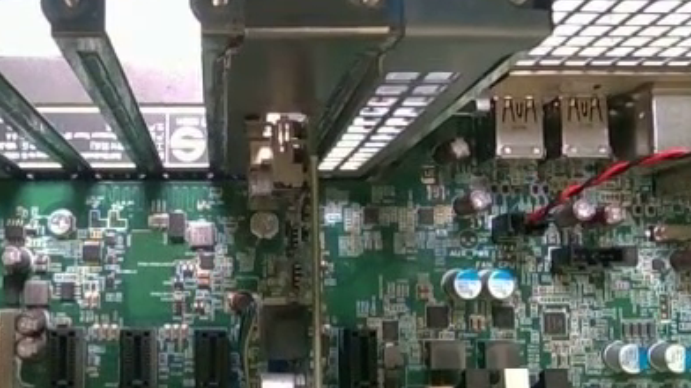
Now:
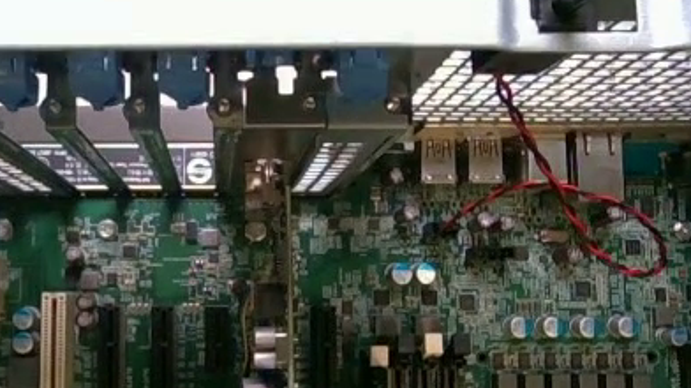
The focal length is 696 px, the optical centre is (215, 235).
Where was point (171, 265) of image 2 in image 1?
[149, 272]
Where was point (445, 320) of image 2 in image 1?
[524, 347]
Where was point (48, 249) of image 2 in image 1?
out of view
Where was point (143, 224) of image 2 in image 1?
[111, 216]
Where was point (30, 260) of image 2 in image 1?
out of view
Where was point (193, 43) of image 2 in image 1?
out of view
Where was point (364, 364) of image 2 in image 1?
out of view
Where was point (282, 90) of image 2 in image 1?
out of view
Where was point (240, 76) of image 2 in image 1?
out of view
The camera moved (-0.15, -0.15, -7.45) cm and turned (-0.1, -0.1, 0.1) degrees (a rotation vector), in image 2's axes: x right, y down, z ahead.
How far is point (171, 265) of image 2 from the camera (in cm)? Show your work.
Same point in image 1: (149, 272)
Lens distortion: small
Without the rotation = (149, 272) rotated by (0.1, 0.1, -0.1) degrees = (150, 271)
Shift in x = 150 - 171 = -21 px
Pixels from centre = 150 - 215 = -65 px
Depth = (focal length · move right - pixels from centre · move ahead) / shift = (696 · (-0.15) - (-65) · (-7.45)) / (-21) = (-104.4 - 484.25) / (-21) = -588.65 / (-21) = 28.0 cm
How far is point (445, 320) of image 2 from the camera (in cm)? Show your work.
Same point in image 1: (524, 347)
Lens distortion: small
Without the rotation = (524, 347) rotated by (0.1, 0.1, -0.1) degrees = (526, 345)
Shift in x = 526 - 445 = 81 px
Pixels from centre = 526 - 215 = 311 px
Depth = (focal length · move right - pixels from centre · move ahead) / shift = (696 · (-0.15) - 311 · (-7.45)) / 81 = (-104.4 - (-2316.95)) / 81 = 2212.55 / 81 = 27.3 cm
